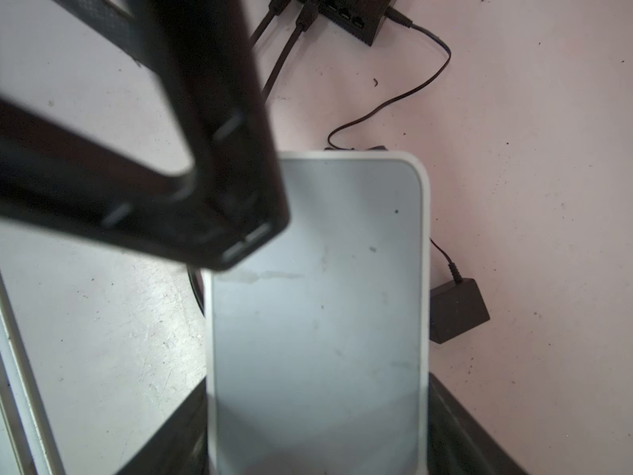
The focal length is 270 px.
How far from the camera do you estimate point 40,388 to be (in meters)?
0.20

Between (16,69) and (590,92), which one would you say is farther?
(590,92)

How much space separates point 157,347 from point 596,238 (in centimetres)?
42.2

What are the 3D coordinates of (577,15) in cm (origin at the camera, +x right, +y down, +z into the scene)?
(29.6, -23.6, 30.3)

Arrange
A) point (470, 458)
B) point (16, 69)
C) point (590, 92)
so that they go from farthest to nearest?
1. point (590, 92)
2. point (16, 69)
3. point (470, 458)

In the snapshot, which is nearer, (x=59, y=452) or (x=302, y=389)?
(x=302, y=389)

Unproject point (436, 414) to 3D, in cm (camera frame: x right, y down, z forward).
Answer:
(3.6, 5.0, 8.0)

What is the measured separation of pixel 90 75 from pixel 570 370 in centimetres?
50.2

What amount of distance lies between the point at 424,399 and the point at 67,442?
26.6 centimetres

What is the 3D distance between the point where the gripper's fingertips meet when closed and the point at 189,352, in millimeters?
160

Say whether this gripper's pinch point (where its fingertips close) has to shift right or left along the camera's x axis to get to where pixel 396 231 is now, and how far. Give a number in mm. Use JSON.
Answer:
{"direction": "right", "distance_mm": 26}

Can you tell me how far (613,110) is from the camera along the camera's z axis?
29.3 cm

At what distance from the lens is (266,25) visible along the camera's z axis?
0.25m

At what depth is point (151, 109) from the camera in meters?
0.23

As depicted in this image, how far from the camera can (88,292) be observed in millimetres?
211

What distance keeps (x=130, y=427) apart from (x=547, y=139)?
454 mm

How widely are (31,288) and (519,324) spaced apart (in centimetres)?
41.6

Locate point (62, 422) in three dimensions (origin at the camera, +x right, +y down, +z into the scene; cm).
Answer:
(-19.1, 13.0, 19.8)

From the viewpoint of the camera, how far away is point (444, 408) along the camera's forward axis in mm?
76

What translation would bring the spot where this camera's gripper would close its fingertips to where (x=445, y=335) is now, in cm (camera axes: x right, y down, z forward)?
(10.4, 2.3, 11.9)

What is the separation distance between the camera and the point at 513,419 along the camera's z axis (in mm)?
237

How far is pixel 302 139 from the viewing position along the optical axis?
246mm

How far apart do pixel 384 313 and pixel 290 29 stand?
11.02 inches

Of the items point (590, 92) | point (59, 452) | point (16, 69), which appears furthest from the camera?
point (590, 92)

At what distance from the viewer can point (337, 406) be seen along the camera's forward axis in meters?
0.08

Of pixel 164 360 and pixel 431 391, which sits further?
pixel 164 360

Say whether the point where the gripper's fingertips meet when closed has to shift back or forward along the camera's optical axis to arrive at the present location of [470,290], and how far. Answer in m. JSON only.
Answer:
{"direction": "forward", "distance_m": 0.125}
